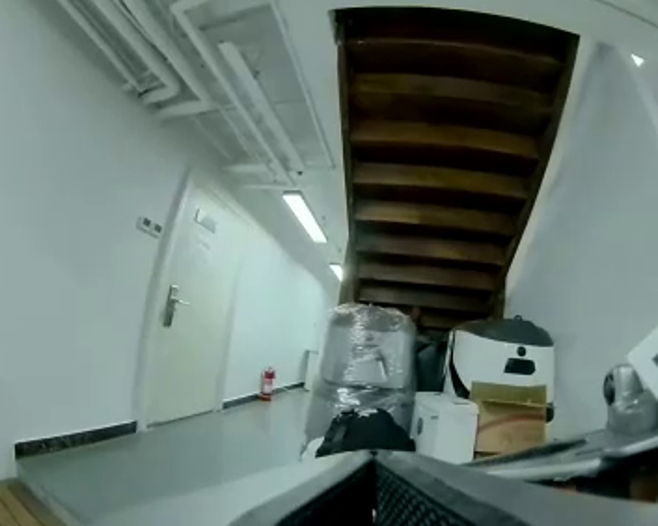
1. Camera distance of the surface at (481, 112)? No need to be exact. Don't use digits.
One hundred forty-one centimetres.
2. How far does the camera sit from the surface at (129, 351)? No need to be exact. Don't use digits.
One hundred seventy-four centimetres.
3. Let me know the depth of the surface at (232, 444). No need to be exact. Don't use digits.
One hundred eighty-five centimetres.
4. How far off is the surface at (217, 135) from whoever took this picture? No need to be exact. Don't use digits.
Two hundred thirty-nine centimetres.
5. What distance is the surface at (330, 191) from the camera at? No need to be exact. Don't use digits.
Three hundred twelve centimetres.
